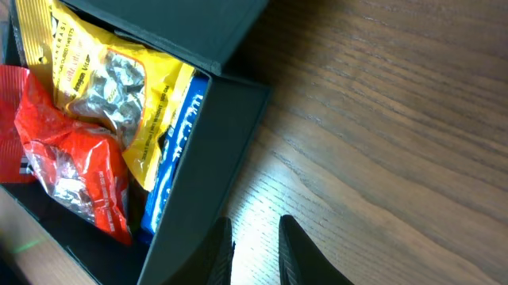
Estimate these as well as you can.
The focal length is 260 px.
**Question:** Measure the gap from the fingertips to the yellow packet seen at <121, 81>.
**Answer:** About 0.160 m.

